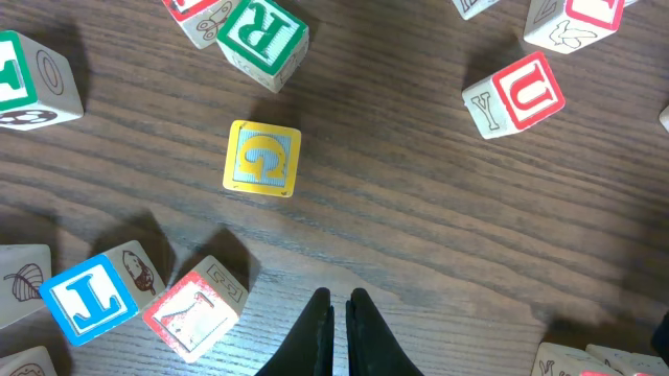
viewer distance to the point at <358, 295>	9 cm
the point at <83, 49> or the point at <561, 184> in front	the point at <83, 49>
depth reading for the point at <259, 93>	17 cm
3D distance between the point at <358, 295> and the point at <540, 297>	16 cm
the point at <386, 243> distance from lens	18 cm
